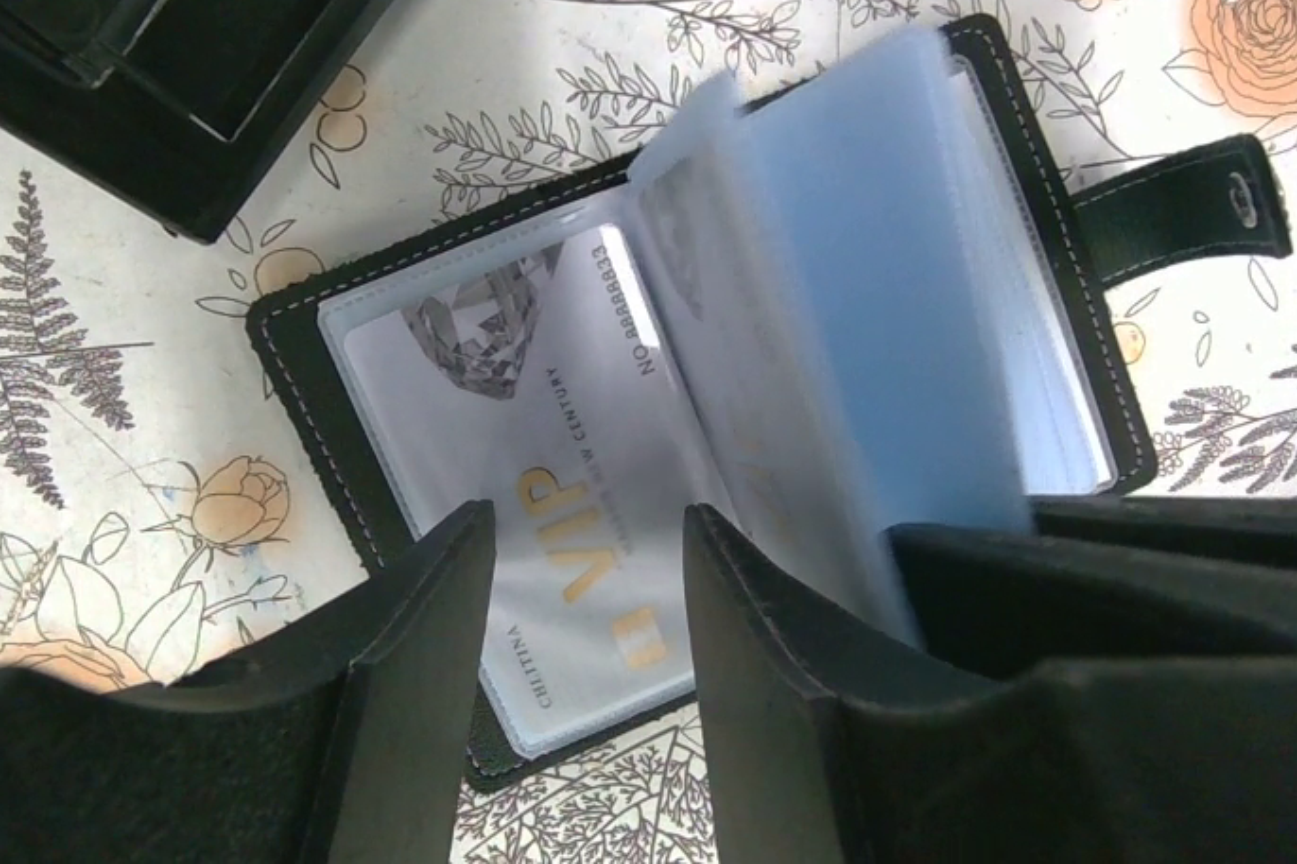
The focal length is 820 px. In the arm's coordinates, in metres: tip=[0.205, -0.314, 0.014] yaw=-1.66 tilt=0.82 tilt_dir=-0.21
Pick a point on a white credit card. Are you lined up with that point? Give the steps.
White credit card: at (517, 382)
Spot straight below the gripper: (587, 518)
Gap right in the picture: about -0.012 m
Gap up in the picture: about 0.025 m
Picture right, in the arm's axes = (cos(yaw), sin(yaw)) = (cos(-1.66), sin(-1.66)) = (-0.089, -0.996)
Picture up, in the arm's axes = (-sin(yaw), cos(yaw)) = (0.996, -0.089)
Move = gap right * picture right + gap up * picture up = -0.012 * (-0.089, -0.996) + 0.025 * (0.996, -0.089) = (0.026, 0.010) m
New position = tip + move = (0.205, -0.314) + (0.026, 0.010) = (0.231, -0.304) m
Length of the move = sqrt(0.026^2 + 0.010^2) = 0.028 m
Lined up (within 0.02 m)? 0.028 >= 0.02, so no
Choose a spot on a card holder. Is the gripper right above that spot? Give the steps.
Card holder: at (1224, 165)
Spot straight below the gripper: (587, 518)
Gap right in the picture: about 0.111 m
Gap up in the picture: about 0.063 m
Picture right, in the arm's axes = (cos(yaw), sin(yaw)) = (cos(-1.66), sin(-1.66)) = (-0.089, -0.996)
Picture up, in the arm's axes = (-sin(yaw), cos(yaw)) = (0.996, -0.089)
Move = gap right * picture right + gap up * picture up = 0.111 * (-0.089, -0.996) + 0.063 * (0.996, -0.089) = (0.053, -0.116) m
New position = tip + move = (0.205, -0.314) + (0.053, -0.116) = (0.258, -0.430) m
Length of the move = sqrt(0.053^2 + (-0.116)^2) = 0.128 m
Lined up (within 0.02 m)? 0.128 >= 0.02, so no
